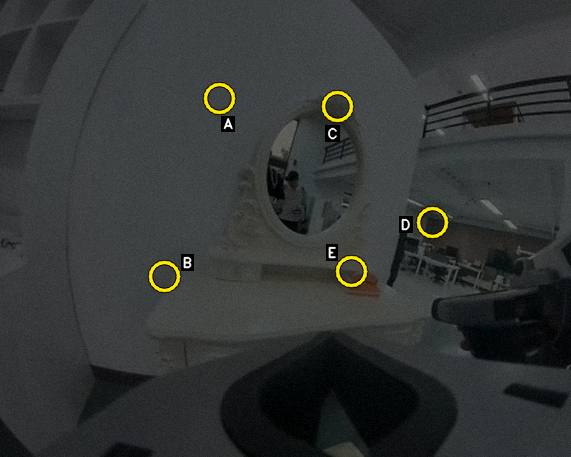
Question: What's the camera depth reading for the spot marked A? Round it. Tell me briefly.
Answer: It's roughly 0.71m from the lens.

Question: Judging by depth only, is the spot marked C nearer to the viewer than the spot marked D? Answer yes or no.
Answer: yes

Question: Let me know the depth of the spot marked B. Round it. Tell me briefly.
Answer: Maybe 0.74m.

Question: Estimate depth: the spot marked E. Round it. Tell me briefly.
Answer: Roughly 0.81m from the viewpoint.

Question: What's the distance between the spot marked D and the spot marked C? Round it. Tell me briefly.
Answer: 6.64m

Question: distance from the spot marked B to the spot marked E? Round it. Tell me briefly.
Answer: ~0.79m

